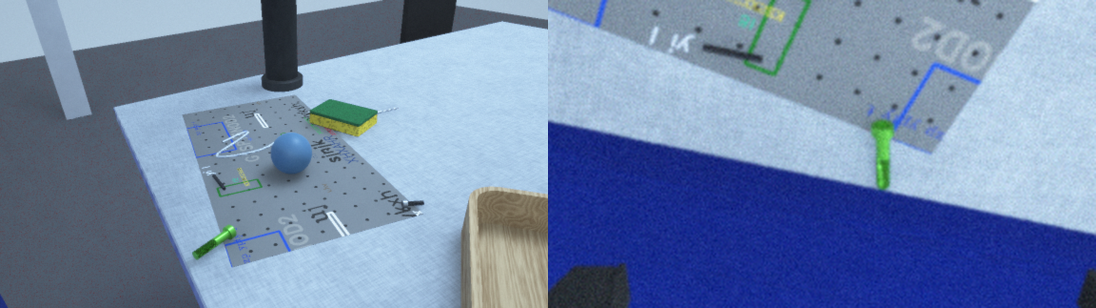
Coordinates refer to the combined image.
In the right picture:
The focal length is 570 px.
> Looking down the gripper's axis, how far ahead of the tips is the driver bit? (in cm) Answer in a sentence.
The fingertips would draw level with the driver bit after a forward move of 25.9 cm.
> Looking down the gripper's axis, how far ahead of the tips is the bolt @ (881,150)? (in cm) Answer in a sentence.
The fingertips would draw level with the bolt @ (881,150) after a forward move of 25.3 cm.
> Compared with the jaws, is the bolt @ (881,150) on the left or the right? Answer in a sentence.
To line up with the bolt @ (881,150), the gripper must shift right.
> Is the driver bit within 5 cm of the gripper's line of approach?
no
